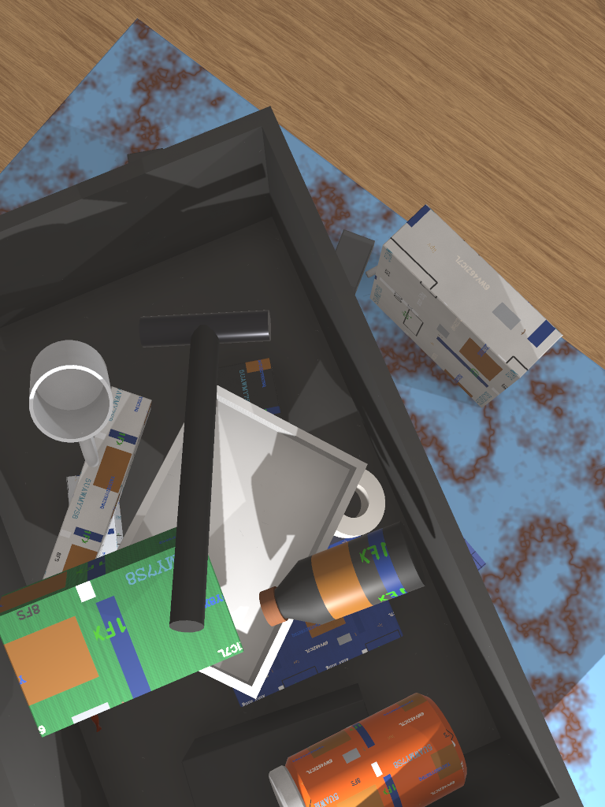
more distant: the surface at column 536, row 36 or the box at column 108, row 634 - the surface at column 536, row 36
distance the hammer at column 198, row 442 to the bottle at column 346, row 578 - 16 cm
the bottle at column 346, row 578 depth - 74 cm
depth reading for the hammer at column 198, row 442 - 73 cm
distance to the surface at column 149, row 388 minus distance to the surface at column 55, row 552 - 15 cm
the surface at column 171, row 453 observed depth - 79 cm
